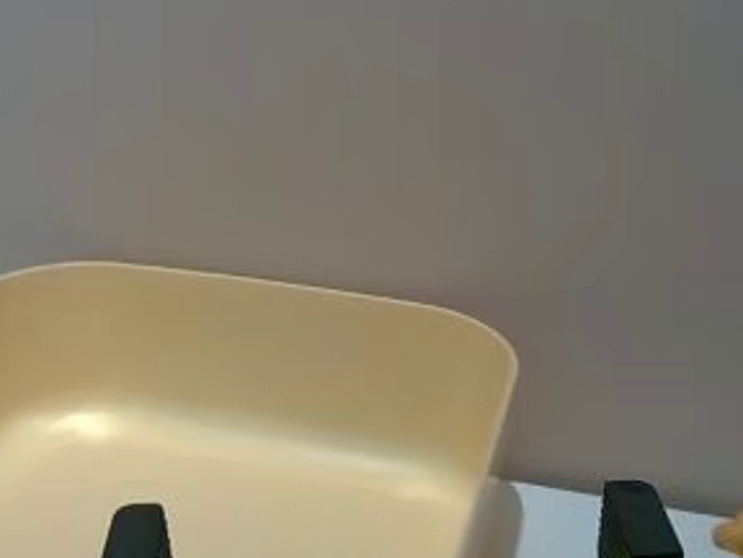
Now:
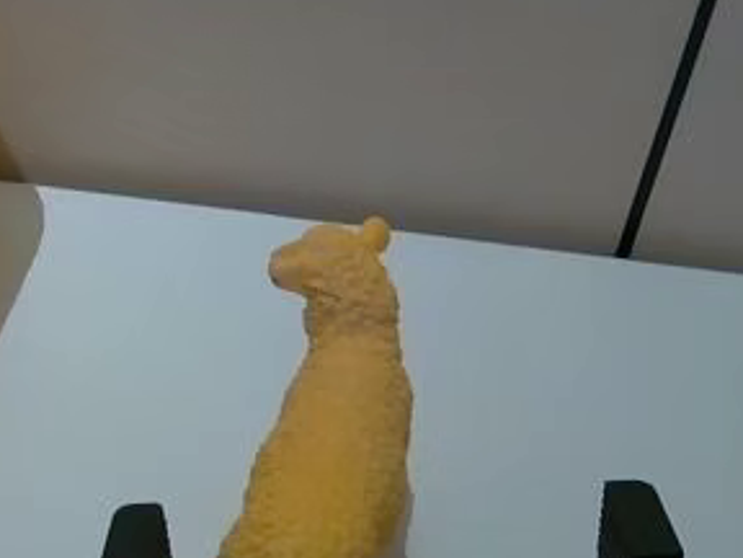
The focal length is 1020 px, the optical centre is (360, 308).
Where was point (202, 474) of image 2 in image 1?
out of view
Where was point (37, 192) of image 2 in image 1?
[512, 487]
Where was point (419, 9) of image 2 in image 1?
out of view
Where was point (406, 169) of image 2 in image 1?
out of view
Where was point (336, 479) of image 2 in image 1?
out of view
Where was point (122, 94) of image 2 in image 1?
[575, 425]
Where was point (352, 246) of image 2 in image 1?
out of view
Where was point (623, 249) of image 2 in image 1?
out of view
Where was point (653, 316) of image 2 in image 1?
out of view
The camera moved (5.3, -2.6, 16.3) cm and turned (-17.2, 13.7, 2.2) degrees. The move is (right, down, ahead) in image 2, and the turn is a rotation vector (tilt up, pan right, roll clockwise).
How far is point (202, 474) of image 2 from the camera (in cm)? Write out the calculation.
Same point in image 1: out of view, so can't triangulate
Depth ≈ 23.4 cm
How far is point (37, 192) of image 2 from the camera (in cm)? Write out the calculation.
Same point in image 1: (512, 487)
Lens distortion: small
Corrected for the turn = (512, 487) rotated by (17.2, -13.7, -2.2) degrees = (266, 176)
Shift in x = 266 - 37 = 229 px
Pixels from centre = 266 - 360 = -94 px
Depth = (focal length · move right - pixels from centre · move ahead) / shift = (1020 · 5.3 - (-94) · 16.3) / 229 = (5406 - (-1532.2)) / 229 = 6938.2 / 229 = 30.3 cm
